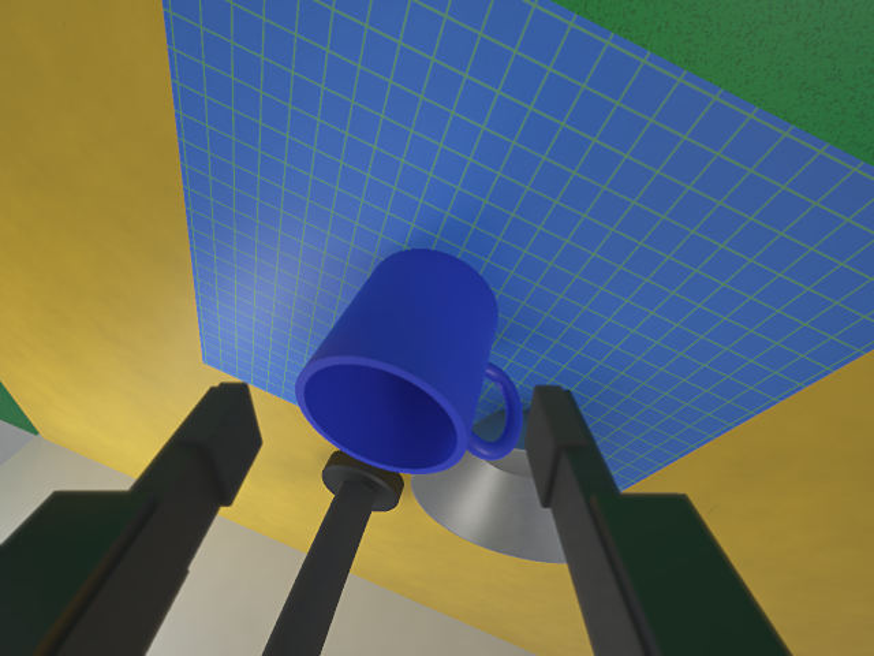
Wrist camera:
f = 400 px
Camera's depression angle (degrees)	47
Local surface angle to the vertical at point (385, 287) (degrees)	0
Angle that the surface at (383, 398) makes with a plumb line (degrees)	0
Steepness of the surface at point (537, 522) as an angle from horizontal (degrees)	57
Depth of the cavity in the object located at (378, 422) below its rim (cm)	9.2
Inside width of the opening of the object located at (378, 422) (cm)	8.0
